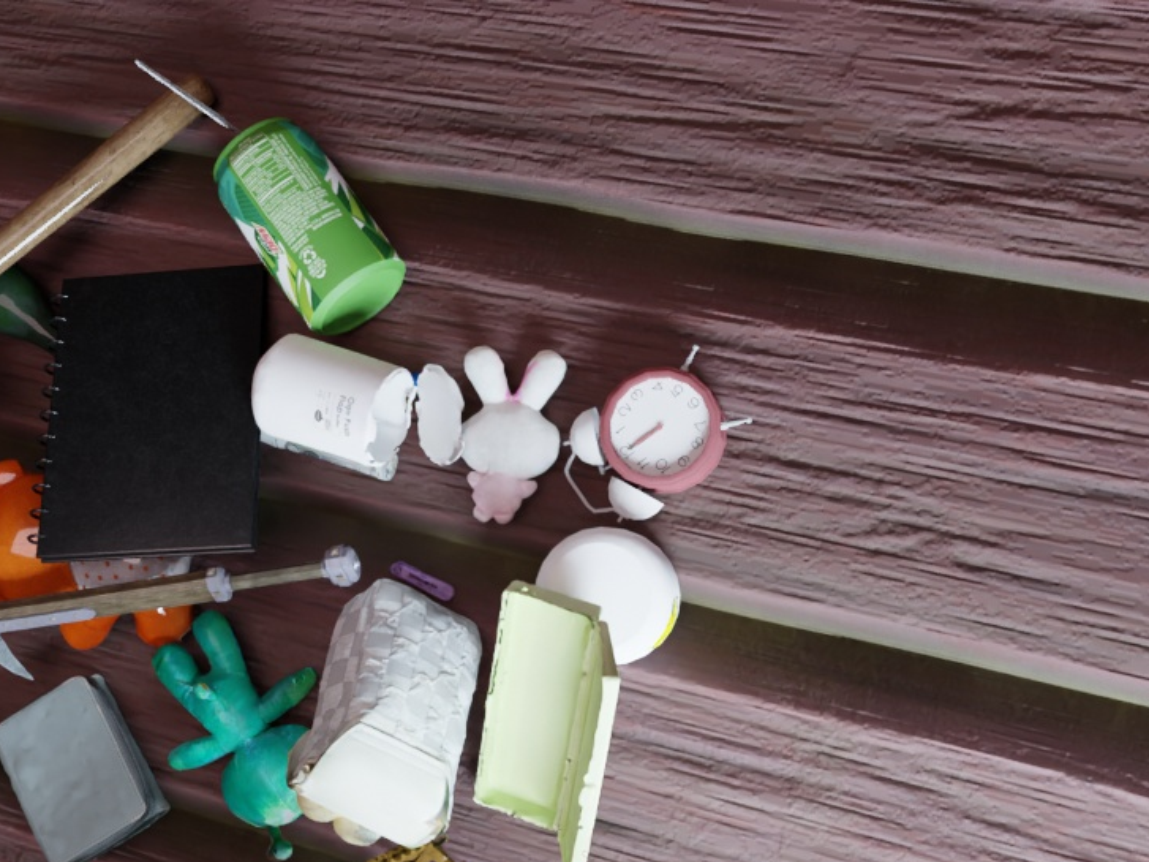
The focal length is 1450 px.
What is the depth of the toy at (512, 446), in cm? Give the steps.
Edge pixels: (494, 350), (485, 523)
Physical span ≈ 12.3 cm
Span in the image = √((494 - 485)² + (523 - 350)²) = 173 px
Depth = focal length · physical span / span in the image = 1450 · 12.3 / 173 = 103.1 cm
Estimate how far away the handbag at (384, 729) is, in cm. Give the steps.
Edge pixels: (410, 587), (357, 845)
Physical span ≈ 18.4 cm
Span in the image = √((410 - 357)² + (845 - 587)²) = 263 px
Depth = focal length · physical span / span in the image = 1450 · 18.4 / 263 = 101.4 cm
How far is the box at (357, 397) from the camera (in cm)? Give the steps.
Edge pixels: (250, 392), (464, 440)
Physical span ≈ 15.7 cm
Span in the image = √((464 - 250)² + (440 - 392)²) = 219 px
Depth = focal length · physical span / span in the image = 1450 · 15.7 / 219 = 103.9 cm
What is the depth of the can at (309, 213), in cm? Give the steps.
Edge pixels: (237, 133), (372, 318)
Physical span ≈ 16.7 cm
Span in the image = √((372 - 237)² + (318 - 133)²) = 229 px
Depth = focal length · physical span / span in the image = 1450 · 16.7 / 229 = 105.7 cm
